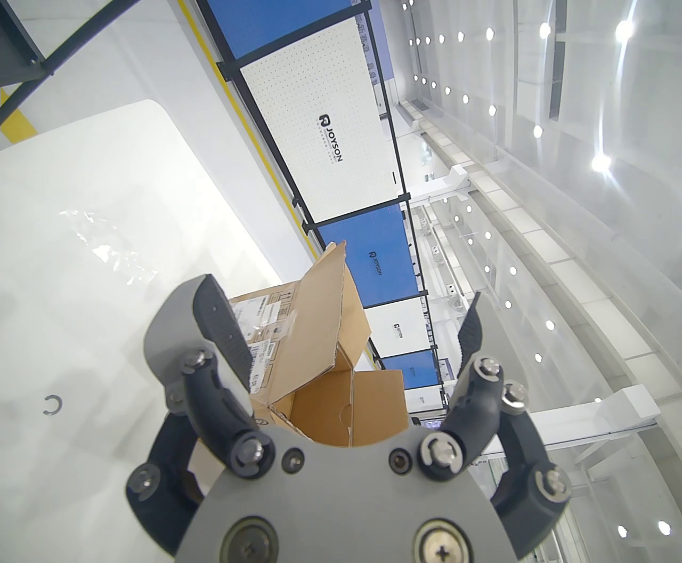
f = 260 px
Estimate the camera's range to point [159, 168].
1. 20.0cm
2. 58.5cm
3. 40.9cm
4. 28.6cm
3.
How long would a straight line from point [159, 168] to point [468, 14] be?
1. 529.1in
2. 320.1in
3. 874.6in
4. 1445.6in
2.
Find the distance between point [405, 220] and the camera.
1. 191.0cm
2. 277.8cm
2.
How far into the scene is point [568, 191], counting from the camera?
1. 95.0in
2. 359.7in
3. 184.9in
3.
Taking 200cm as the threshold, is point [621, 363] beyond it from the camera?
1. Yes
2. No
1.
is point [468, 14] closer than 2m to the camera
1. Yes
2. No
2.
